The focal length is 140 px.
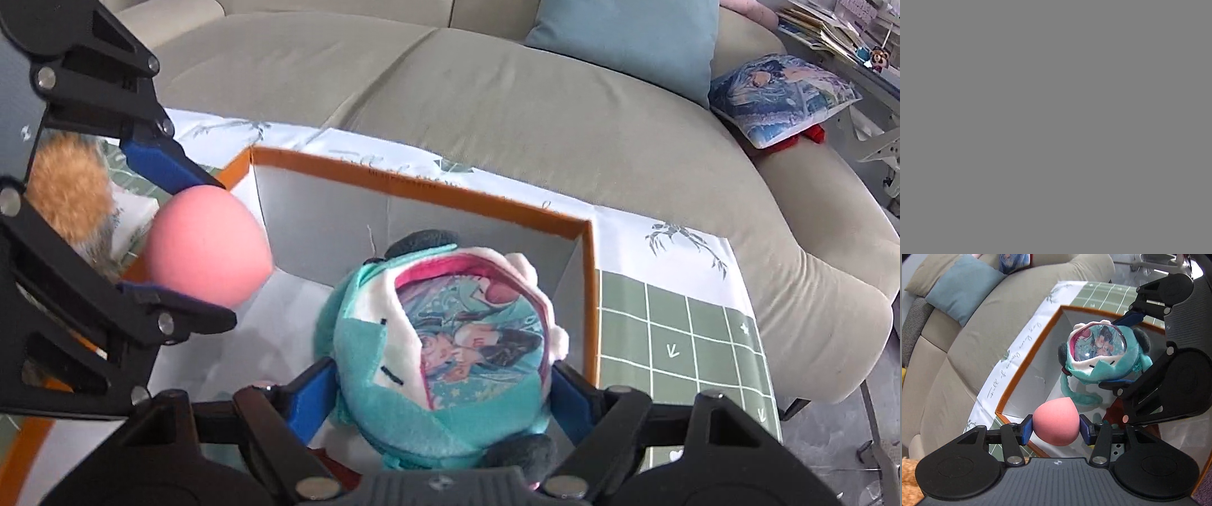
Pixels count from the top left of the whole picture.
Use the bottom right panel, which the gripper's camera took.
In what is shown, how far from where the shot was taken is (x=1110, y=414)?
8.88 inches

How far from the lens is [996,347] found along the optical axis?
0.46 metres

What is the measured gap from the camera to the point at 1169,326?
0.08m

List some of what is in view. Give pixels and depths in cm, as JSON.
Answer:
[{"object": "beige sofa", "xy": [960, 355], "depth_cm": 55.6}, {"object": "pink egg-shaped sponge", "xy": [1056, 422], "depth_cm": 11.9}, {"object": "orange-rimmed white box", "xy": [1026, 362], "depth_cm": 21.4}, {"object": "teal plush pouch", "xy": [1102, 353], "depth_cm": 15.6}, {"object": "blue cushion", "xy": [964, 295], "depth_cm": 59.6}]

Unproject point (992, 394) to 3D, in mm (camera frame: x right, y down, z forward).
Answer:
(-188, 31, 384)

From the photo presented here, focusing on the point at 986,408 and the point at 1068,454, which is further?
the point at 986,408

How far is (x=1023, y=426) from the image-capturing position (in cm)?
10.8

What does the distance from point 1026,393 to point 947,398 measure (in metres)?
0.53

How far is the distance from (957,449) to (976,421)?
38.8 centimetres

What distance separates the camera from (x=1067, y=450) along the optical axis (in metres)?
0.24

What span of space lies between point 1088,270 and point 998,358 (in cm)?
58.1

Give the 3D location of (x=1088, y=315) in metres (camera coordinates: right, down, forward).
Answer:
(0.048, -0.109, 0.208)

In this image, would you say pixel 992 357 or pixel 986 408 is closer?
pixel 986 408

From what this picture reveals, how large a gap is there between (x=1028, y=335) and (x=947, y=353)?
2.220 feet

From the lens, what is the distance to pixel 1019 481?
46mm

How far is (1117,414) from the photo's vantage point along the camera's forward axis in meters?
0.22

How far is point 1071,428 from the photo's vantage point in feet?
0.39

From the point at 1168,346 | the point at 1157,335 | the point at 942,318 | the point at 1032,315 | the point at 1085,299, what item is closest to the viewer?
the point at 1168,346
